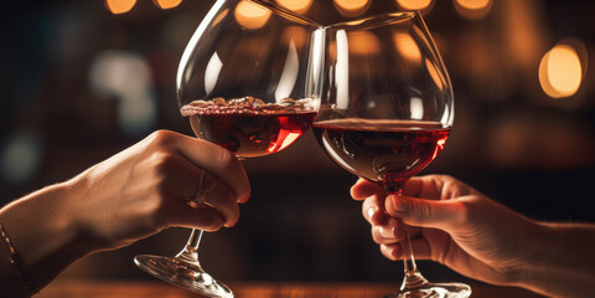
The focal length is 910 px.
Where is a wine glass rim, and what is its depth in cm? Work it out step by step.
Position in the image: (373, 21)
Edge pixels: (324, 27), (418, 14)
Size in the image = sqrt((418 - 324)^2 + (27 - 14)^2) = 95 px
True size ≈ 6.4 cm
Depth = focal length * true size / size in the image = 910 * 6.4 / 95 = 61.3 cm
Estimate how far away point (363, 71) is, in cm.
60.4
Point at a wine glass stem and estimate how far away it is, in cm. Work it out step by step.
Position in the image: (409, 263)
Edge pixels: (398, 190), (414, 288)
Size in the image = sqrt((414 - 398)^2 + (288 - 190)^2) = 99 px
True size ≈ 6.8 cm
Depth = focal length * true size / size in the image = 910 * 6.8 / 99 = 62.5 cm
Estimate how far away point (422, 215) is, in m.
0.658
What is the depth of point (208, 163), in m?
0.602
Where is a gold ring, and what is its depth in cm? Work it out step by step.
Position in the image: (202, 190)
Edge pixels: (196, 206), (208, 174)
Size in the image = sqrt((208 - 196)^2 + (206 - 174)^2) = 34 px
True size ≈ 2.3 cm
Depth = focal length * true size / size in the image = 910 * 2.3 / 34 = 61.6 cm
